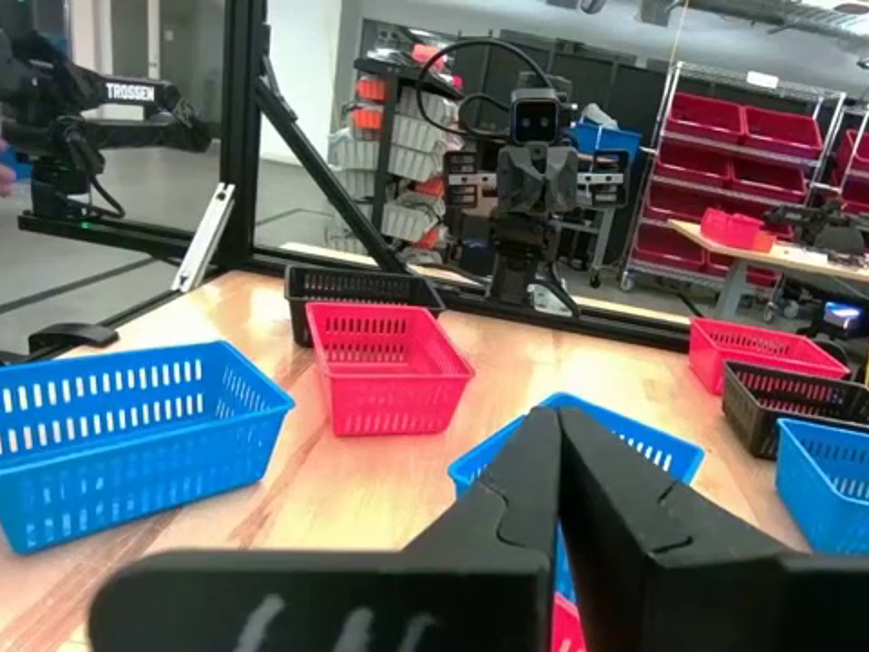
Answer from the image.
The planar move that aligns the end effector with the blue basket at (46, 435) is 284 millimeters to the left and 127 millimeters down.
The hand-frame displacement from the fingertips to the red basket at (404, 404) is 81 millimeters to the left, 148 millimeters down and 287 millimeters forward.
